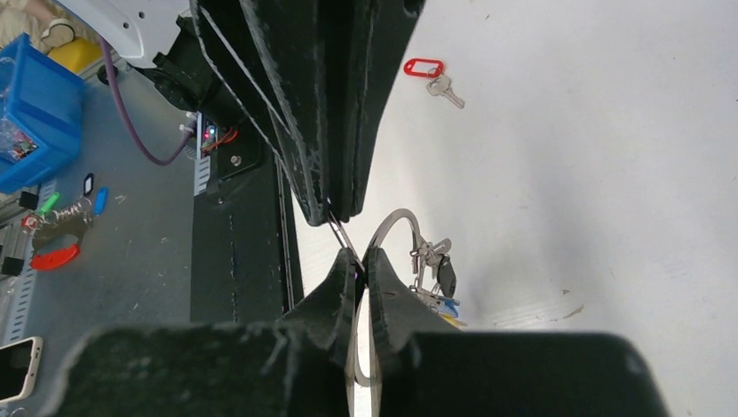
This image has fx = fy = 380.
How much farther off is the surface at column 579, row 249 than the surface at column 321, row 188 (inches)? -> 7.0 inches.
Tell me the distance between the camera and the surface at column 218, row 183. I need it in inches. -> 19.7 inches.
depth check: the surface at column 646, row 303 beyond the surface at column 398, row 124? -> No.
Tell me how far it is between the surface at column 321, row 188 and the surface at column 436, row 66. I need it in inches. -> 13.5 inches.
I'd like the distance from the camera to the surface at column 482, row 94. I need it in inches. -> 15.4 inches.
If I'm looking through this camera, how far away is the surface at column 436, row 66 (inches)? -> 16.7 inches.
how far apart the surface at column 482, row 94 and the surface at column 646, row 303
I need it in inches. -> 9.3 inches.
What is the true 3D distance from the surface at column 579, row 249 to the surface at column 398, row 124 (inches)? -> 8.6 inches.
